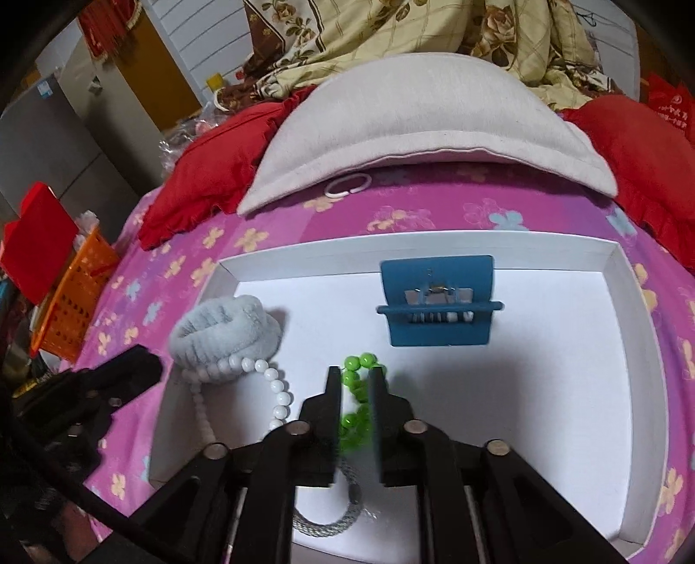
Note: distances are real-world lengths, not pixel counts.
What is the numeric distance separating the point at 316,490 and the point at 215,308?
14.2cm

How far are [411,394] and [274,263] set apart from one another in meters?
0.150

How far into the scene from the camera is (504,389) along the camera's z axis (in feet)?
0.437

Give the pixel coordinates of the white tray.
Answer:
(626,347)

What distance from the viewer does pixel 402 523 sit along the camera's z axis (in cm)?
11.0

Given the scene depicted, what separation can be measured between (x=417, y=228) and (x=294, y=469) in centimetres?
20.5

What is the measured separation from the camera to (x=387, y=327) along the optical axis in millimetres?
177

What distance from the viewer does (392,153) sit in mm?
211

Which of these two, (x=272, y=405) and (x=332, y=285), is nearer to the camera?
(x=272, y=405)

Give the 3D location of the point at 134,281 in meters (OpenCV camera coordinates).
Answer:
(-0.377, -0.048, 0.357)

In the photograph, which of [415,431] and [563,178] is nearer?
[415,431]

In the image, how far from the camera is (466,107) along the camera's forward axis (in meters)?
0.174

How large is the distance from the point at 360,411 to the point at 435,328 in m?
0.065

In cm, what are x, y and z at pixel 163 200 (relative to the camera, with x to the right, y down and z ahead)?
(-34.6, -20.1, 37.8)

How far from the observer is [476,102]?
17.0cm

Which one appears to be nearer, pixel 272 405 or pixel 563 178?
pixel 272 405

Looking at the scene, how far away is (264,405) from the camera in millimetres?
174

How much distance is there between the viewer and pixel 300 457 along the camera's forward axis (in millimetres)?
67
